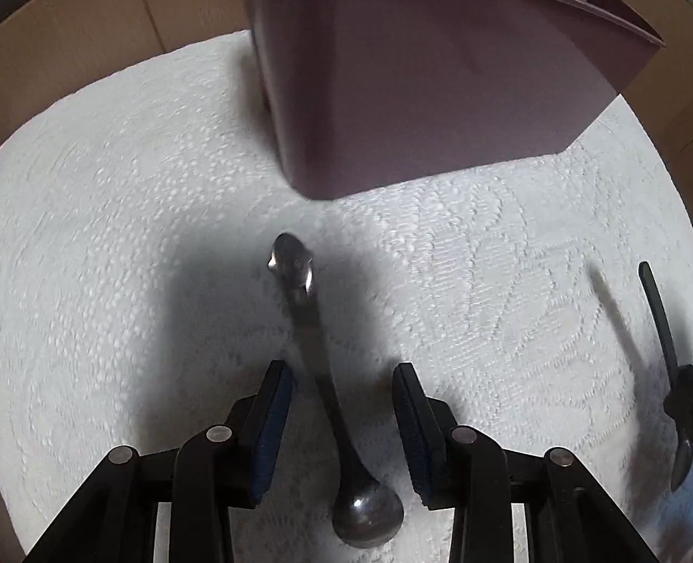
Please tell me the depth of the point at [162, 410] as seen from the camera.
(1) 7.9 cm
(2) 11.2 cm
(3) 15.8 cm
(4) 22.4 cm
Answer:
2
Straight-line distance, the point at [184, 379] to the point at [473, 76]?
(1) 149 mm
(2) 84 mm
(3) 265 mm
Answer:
1
